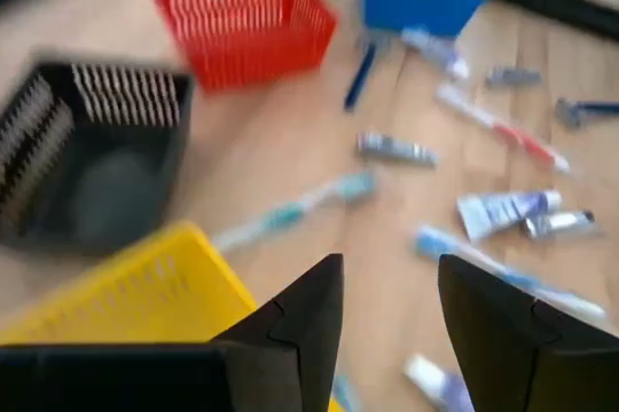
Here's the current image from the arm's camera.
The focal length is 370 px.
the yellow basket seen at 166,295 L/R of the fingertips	Left.
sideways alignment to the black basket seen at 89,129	23.6 cm to the left.
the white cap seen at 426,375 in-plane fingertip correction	3.4 cm to the right, 13.1 cm down.
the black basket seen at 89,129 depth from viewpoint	30.6 cm.
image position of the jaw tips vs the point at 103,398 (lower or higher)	Higher.
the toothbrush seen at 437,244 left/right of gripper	Right.
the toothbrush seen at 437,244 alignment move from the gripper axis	5.0 cm to the right, 7.0 cm down.
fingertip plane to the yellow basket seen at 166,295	10.1 cm.
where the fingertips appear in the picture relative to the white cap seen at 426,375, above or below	Above.
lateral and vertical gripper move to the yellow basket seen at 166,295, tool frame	13.1 cm to the left, 7.4 cm down.
